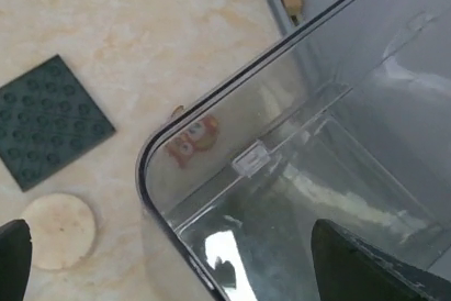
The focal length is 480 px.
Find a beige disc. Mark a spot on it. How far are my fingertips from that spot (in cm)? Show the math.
Where the fingertips would meet: at (169, 227), depth ≈ 14.9 cm
Beige disc: at (57, 215), depth ≈ 53.1 cm
Forward = object depth - fingertip depth = 53.1 - 14.9 = 38.2 cm
Right of the fingertips ≈ -13.6 cm
Down from the fingertips ≈ 4.0 cm
Total distance = √(forward² + right² + down²) = √(38.2² + (-13.6)² + 4.0²) = 40.7 cm
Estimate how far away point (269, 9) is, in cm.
65.2
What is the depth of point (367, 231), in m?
0.478
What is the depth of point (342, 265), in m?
0.119
